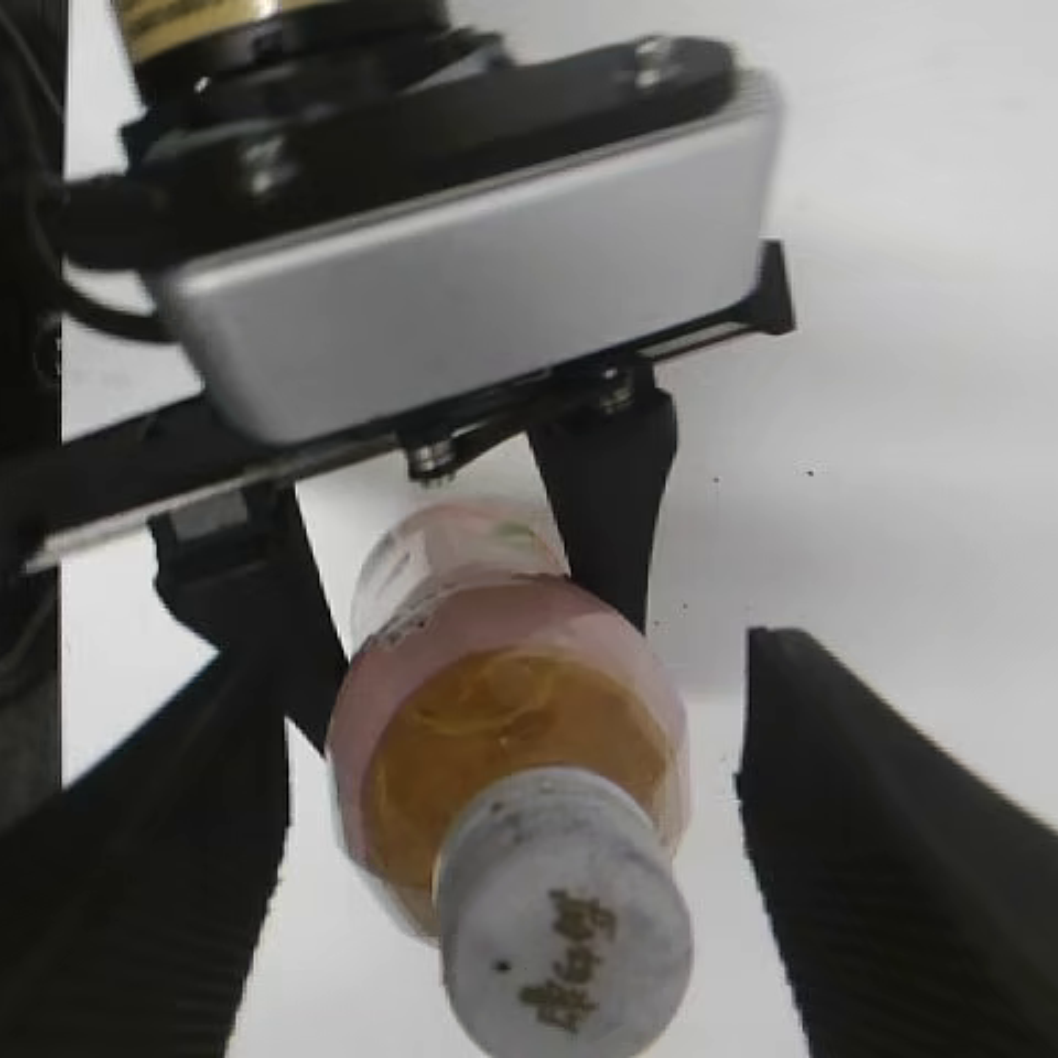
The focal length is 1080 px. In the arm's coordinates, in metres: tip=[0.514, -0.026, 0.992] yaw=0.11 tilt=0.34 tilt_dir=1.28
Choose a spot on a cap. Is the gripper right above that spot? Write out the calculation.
Cap: pixel (560, 926)
Going straight down, the gripper lands at: (475, 612)
Offset right in the picture ≈ 0.003 m
Offset up in the picture ≈ -0.021 m
Picture right, in the arm's axes = (cos(yaw), sin(yaw)) = (cos(0.11), sin(0.11)) = (0.994, 0.110)
Picture up, in the arm's axes = (-sin(yaw), cos(yaw)) = (-0.110, 0.994)
Move = offset right · picture right + offset up · picture up = 0.003 · (0.994, 0.110) + (-0.021) · (-0.110, 0.994) = (0.005, -0.021) m
Goal = tip + move = (0.514, -0.026) + (0.005, -0.021) = (0.519, -0.047) m
Length of the move = √(0.005² + (-0.021)²) = 0.022 m
Lined up (within 0.02 m)? 0.022 ≥ 0.02, so no
